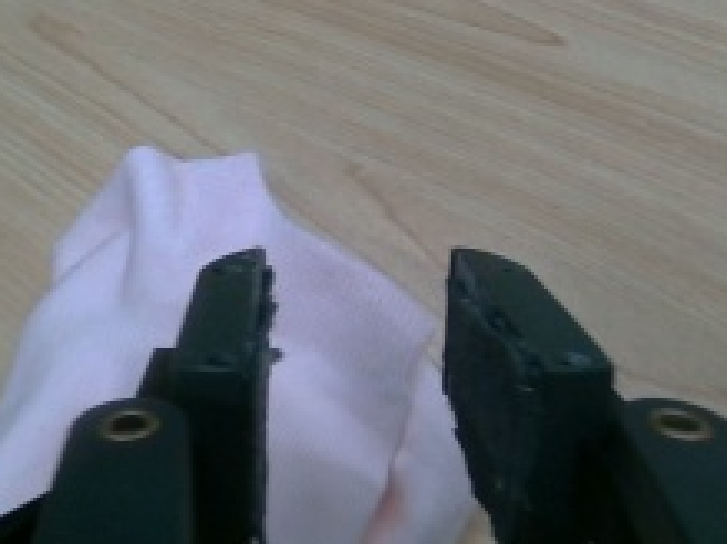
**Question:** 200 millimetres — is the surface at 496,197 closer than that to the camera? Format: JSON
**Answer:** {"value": true}

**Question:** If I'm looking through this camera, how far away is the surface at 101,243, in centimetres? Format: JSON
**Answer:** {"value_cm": 14.6}

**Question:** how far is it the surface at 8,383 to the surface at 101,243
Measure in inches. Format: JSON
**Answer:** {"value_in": 1.3}

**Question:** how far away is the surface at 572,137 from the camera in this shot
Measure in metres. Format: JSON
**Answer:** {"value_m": 0.170}

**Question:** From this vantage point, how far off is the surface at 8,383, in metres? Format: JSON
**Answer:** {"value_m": 0.137}

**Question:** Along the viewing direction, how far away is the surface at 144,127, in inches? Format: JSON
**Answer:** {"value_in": 7.3}

